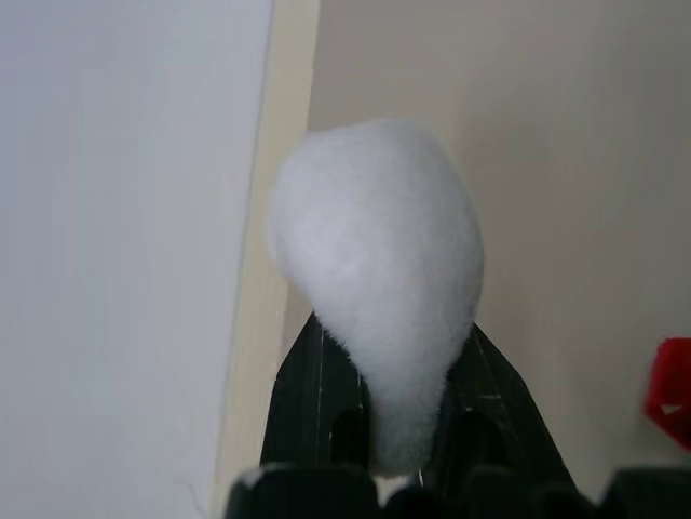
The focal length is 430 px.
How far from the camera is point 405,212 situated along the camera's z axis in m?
0.062

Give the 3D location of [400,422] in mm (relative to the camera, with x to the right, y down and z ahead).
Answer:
(8, 24, 63)

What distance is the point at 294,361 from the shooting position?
0.064 m

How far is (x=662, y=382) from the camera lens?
0.103 meters

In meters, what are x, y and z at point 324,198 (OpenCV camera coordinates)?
(-0.003, -0.010, 0.065)

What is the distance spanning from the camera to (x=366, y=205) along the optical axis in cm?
6.2

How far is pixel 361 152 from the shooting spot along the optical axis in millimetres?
70

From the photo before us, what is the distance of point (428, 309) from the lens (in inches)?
2.40

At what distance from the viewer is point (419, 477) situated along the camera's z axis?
70 mm

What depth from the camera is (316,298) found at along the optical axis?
0.065 meters

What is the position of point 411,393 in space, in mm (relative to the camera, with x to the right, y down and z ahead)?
(10, 19, 62)

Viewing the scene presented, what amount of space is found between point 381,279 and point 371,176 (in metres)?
0.016

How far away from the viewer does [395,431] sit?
6.4cm

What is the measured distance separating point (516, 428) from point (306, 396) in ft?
0.097

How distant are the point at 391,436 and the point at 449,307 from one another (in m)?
0.021

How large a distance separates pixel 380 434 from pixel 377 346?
0.046 ft
